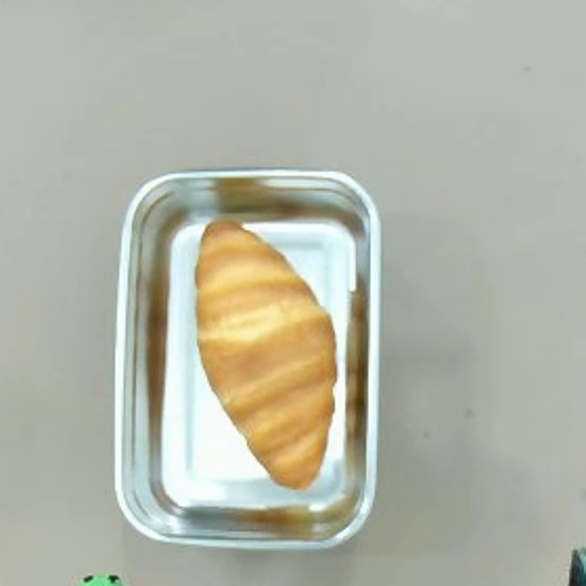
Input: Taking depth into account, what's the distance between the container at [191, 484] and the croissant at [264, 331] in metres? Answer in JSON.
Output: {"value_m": 0.105}
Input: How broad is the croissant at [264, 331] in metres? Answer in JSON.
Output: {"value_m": 0.067}
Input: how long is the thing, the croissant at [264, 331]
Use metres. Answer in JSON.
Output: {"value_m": 0.118}
